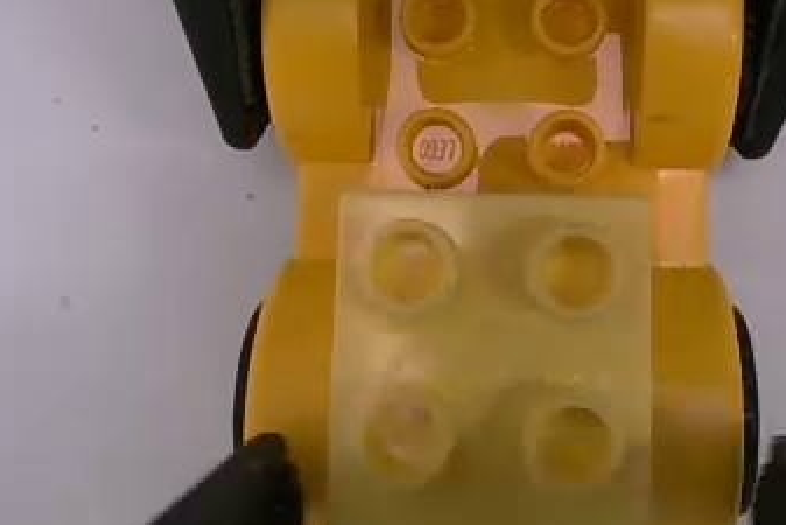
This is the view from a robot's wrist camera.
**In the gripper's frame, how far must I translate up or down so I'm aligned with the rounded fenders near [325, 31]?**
0.040 m up

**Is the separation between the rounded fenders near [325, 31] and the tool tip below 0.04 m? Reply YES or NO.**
NO

